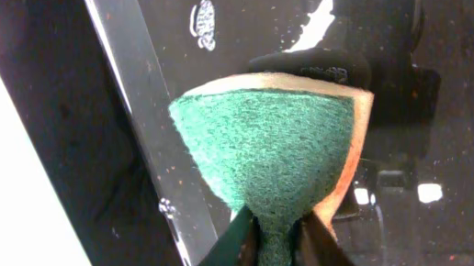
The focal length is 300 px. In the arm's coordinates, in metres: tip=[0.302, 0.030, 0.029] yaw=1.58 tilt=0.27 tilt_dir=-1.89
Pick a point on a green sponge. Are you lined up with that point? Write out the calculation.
Green sponge: at (269, 157)
Spot straight below the gripper: (275, 219)
Offset right in the image ≈ 0.000 m
Offset up in the image ≈ 0.026 m
Image right, in the arm's axes = (cos(yaw), sin(yaw)) = (cos(1.58), sin(1.58)) = (-0.009, 1.000)
Image up, in the arm's axes = (-sin(yaw), cos(yaw)) = (-1.000, -0.009)
Move = offset right × image right + offset up × image up = 0.000 × (-0.009, 1.000) + 0.026 × (-1.000, -0.009) = (-0.026, 0.000) m
Target = tip + move = (0.302, 0.030) + (-0.026, 0.000) = (0.276, 0.030) m
Length of the move = √((-0.026)² + 0.000²) = 0.026 m
Lined up (within 0.02 m)? 0.026 ≥ 0.02, so no
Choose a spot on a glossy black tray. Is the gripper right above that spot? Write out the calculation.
Glossy black tray: at (462, 83)
Spot straight below the gripper: (275, 219)
Offset right in the image ≈ 0.056 m
Offset up in the image ≈ 0.038 m
Image right, in the arm's axes = (cos(yaw), sin(yaw)) = (cos(1.58), sin(1.58)) = (-0.009, 1.000)
Image up, in the arm's axes = (-sin(yaw), cos(yaw)) = (-1.000, -0.009)
Move = offset right × image right + offset up × image up = 0.056 × (-0.009, 1.000) + 0.038 × (-1.000, -0.009) = (-0.039, 0.056) m
Target = tip + move = (0.302, 0.030) + (-0.039, 0.056) = (0.263, 0.086) m
Length of the move = √((-0.039)² + 0.056²) = 0.068 m
Lined up (within 0.02 m)? 0.068 ≥ 0.02, so no
